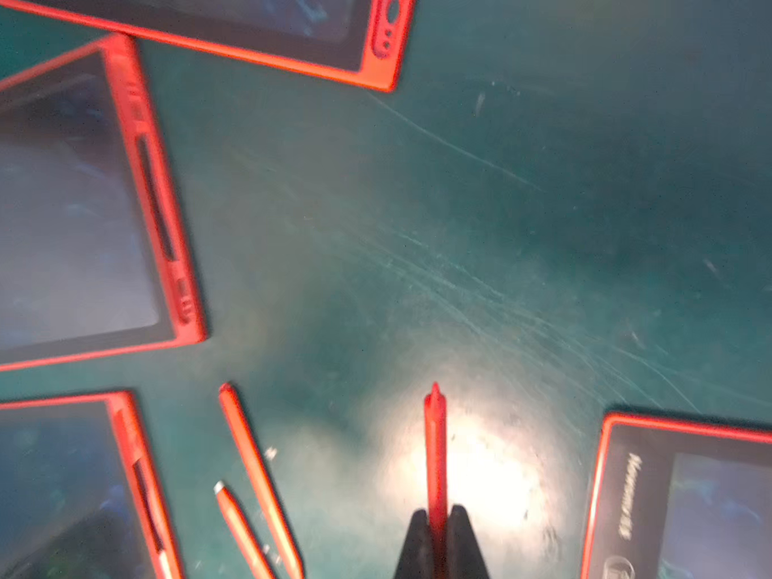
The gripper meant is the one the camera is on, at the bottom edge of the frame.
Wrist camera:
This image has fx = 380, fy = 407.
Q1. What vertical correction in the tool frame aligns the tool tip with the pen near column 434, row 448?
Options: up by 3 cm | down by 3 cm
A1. up by 3 cm

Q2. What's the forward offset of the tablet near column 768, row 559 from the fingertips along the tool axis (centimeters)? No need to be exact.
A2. 4 cm

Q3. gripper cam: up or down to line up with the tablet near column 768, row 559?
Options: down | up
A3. down

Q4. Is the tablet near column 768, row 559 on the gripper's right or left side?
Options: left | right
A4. right

